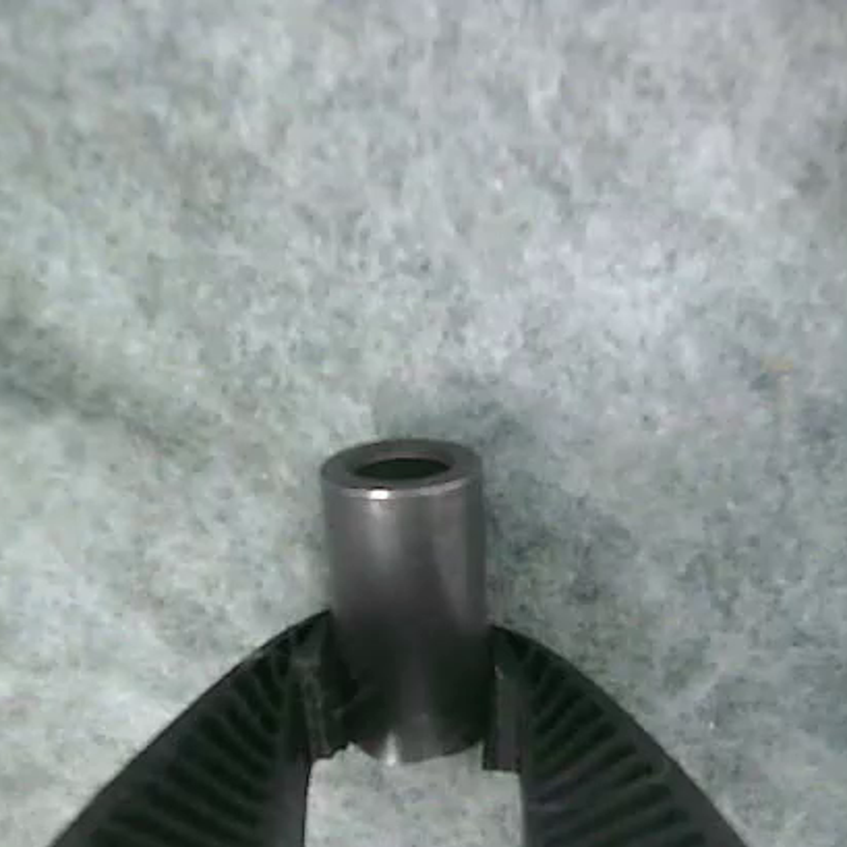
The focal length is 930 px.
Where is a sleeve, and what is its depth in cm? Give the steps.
Position in the image: (402, 562)
Opposite edges: (399, 440), (419, 760)
Apparent span = sqrt((419 - 399)^2 + (760 - 440)^2) = 321 px
Real span: about 3.8 cm
Distance from the camera = focal length * real span / apparent span = 930 * 3.8 / 321 = 11.0 cm
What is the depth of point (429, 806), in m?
0.128
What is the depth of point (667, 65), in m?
0.107
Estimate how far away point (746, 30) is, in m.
0.107
